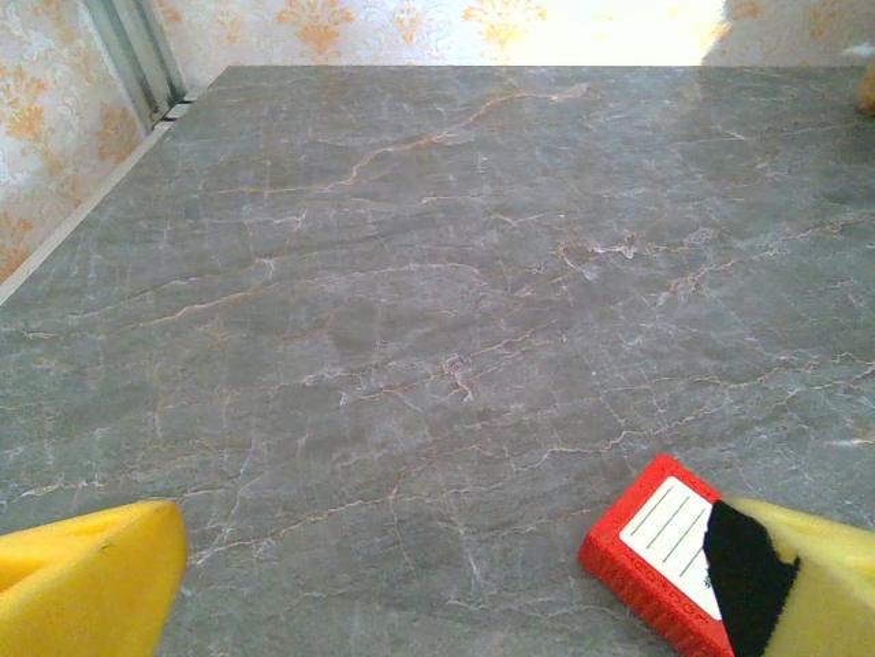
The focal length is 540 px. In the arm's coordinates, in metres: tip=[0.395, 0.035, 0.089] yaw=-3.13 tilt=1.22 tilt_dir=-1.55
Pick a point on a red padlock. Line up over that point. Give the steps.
Red padlock: pixel (655, 555)
Going straight down, the gripper lands at: (445, 647)
Gap right in the image: about 0.056 m
Gap up in the image: about 0.016 m
Image right, in the arm's axes = (cos(yaw), sin(yaw)) = (cos(-3.13), sin(-3.13)) = (-1.000, -0.012)
Image up, in the arm's axes = (-sin(yaw), cos(yaw)) = (0.012, -1.000)
Move = gap right * image right + gap up * image up = 0.056 * (-1.000, -0.012) + 0.016 * (0.012, -1.000) = (-0.056, -0.017) m
New position = tip + move = (0.395, 0.035) + (-0.056, -0.017) = (0.339, 0.018) m
Distance to move = sqrt((-0.056)^2 + (-0.017)^2) = 0.059 m
Lined up to begin with (within 0.02 m)? 0.059 >= 0.02, so no
